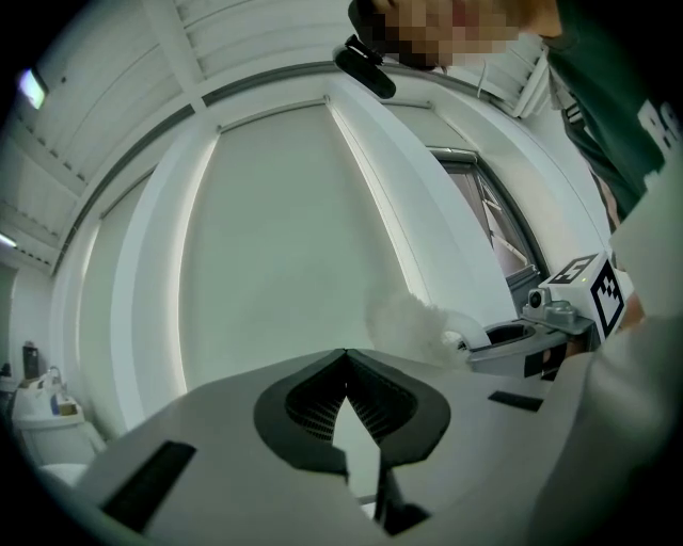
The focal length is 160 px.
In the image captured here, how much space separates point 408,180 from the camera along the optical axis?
32.7cm

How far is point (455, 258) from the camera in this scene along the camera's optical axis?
26.1 centimetres

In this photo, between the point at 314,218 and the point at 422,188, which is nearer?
the point at 422,188

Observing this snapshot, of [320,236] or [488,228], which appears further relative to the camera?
[488,228]

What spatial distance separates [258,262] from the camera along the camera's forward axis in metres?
0.45

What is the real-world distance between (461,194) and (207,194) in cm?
90.9

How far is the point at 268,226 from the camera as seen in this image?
0.49 m

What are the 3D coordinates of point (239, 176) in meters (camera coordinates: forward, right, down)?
(0.566, -0.444, -0.419)

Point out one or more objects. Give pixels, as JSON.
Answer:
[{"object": "duster", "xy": [411, 321]}]

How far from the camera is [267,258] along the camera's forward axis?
0.46 meters

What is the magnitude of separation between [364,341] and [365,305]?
93 millimetres

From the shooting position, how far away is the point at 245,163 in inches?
23.31

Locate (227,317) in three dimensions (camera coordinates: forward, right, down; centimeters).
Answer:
(41.3, -34.1, 13.2)

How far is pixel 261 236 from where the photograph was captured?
18.79 inches

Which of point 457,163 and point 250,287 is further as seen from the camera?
point 457,163

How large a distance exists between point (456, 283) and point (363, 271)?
22.9cm

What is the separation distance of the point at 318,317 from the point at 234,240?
384mm

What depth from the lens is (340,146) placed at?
592 millimetres
